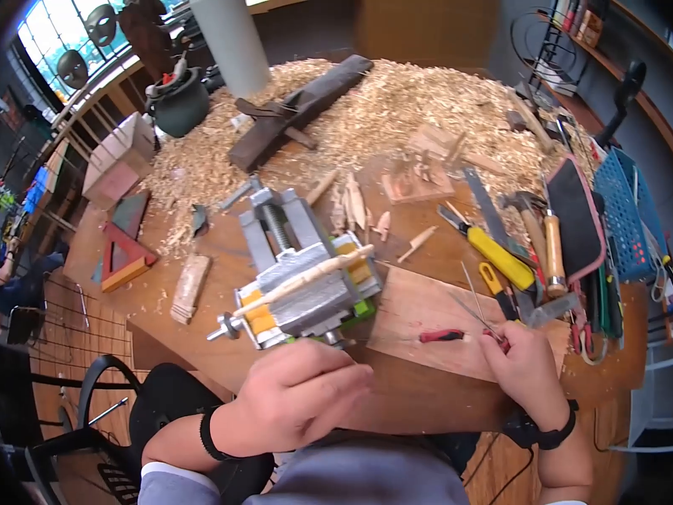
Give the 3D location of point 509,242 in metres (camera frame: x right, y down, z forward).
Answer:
(0.273, -0.016, 0.344)

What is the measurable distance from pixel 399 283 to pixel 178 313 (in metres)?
0.35

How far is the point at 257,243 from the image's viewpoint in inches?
11.30

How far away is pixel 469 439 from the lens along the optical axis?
1.275 ft

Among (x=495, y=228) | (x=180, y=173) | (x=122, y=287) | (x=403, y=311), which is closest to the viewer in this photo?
(x=403, y=311)

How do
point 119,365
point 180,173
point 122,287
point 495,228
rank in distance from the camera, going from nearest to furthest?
point 495,228, point 122,287, point 180,173, point 119,365

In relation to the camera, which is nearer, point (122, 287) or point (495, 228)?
point (495, 228)

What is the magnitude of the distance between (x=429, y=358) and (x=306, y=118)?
47.3 cm

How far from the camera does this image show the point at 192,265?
1.271ft

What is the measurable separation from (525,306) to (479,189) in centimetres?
21.2

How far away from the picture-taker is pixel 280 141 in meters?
0.45

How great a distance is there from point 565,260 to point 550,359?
19.9 centimetres

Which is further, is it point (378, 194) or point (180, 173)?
point (180, 173)

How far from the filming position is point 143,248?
0.42 m

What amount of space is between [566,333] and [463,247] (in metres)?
0.24

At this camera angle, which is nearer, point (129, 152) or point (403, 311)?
point (403, 311)

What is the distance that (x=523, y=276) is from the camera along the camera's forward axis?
310 mm

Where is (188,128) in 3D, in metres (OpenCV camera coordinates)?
(-0.358, -0.296, 0.497)

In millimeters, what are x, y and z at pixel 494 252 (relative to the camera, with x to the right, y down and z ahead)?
(233, 0, 333)

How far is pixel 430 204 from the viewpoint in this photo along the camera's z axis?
39.4 cm

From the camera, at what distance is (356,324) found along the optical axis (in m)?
0.34

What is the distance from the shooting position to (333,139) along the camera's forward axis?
0.46 metres

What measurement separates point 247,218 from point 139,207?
0.39 metres
